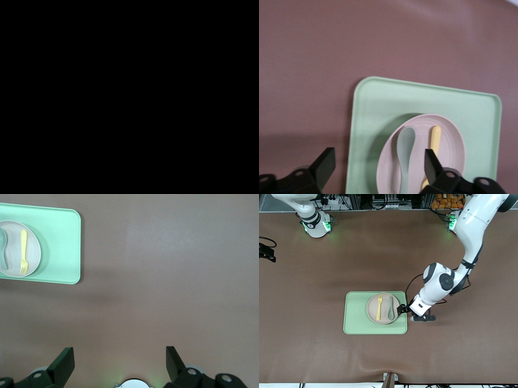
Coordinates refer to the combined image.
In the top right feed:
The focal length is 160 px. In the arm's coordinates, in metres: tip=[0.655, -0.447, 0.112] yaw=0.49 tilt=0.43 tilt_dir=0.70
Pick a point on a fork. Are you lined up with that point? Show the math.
Fork: pixel (436, 137)
Spot straight below the gripper: (357, 136)
Offset right in the image ≈ 0.150 m
Offset up in the image ≈ -0.016 m
Image right, in the arm's axes = (cos(yaw), sin(yaw)) = (cos(0.49), sin(0.49)) = (0.882, 0.471)
Image up, in the arm's axes = (-sin(yaw), cos(yaw)) = (-0.471, 0.882)
Move = offset right × image right + offset up × image up = 0.150 × (0.882, 0.471) + (-0.016) × (-0.471, 0.882) = (0.140, 0.057) m
Target = tip + move = (0.655, -0.447) + (0.140, 0.057) = (0.795, -0.390) m
Length of the move = √(0.140² + 0.057²) = 0.151 m
Lined up (within 0.02 m)? 0.151 ≥ 0.02, so no
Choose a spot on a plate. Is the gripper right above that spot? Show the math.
Plate: pixel (453, 147)
Spot straight below the gripper: (357, 136)
Offset right in the image ≈ 0.198 m
Offset up in the image ≈ -0.043 m
Image right, in the arm's axes = (cos(yaw), sin(yaw)) = (cos(0.49), sin(0.49)) = (0.882, 0.471)
Image up, in the arm's axes = (-sin(yaw), cos(yaw)) = (-0.471, 0.882)
Move = offset right × image right + offset up × image up = 0.198 × (0.882, 0.471) + (-0.043) × (-0.471, 0.882) = (0.195, 0.055) m
Target = tip + move = (0.655, -0.447) + (0.195, 0.055) = (0.850, -0.392) m
Length of the move = √(0.195² + 0.055²) = 0.203 m
Lined up (within 0.02 m)? 0.203 ≥ 0.02, so no
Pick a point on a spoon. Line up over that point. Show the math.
Spoon: pixel (405, 147)
Spot straight below the gripper: (357, 136)
Offset right in the image ≈ 0.083 m
Offset up in the image ≈ -0.026 m
Image right, in the arm's axes = (cos(yaw), sin(yaw)) = (cos(0.49), sin(0.49)) = (0.882, 0.471)
Image up, in the arm's axes = (-sin(yaw), cos(yaw)) = (-0.471, 0.882)
Move = offset right × image right + offset up × image up = 0.083 × (0.882, 0.471) + (-0.026) × (-0.471, 0.882) = (0.085, 0.016) m
Target = tip + move = (0.655, -0.447) + (0.085, 0.016) = (0.740, -0.431) m
Length of the move = √(0.085² + 0.016²) = 0.086 m
Lined up already (within 0.02 m)? 0.086 ≥ 0.02, so no
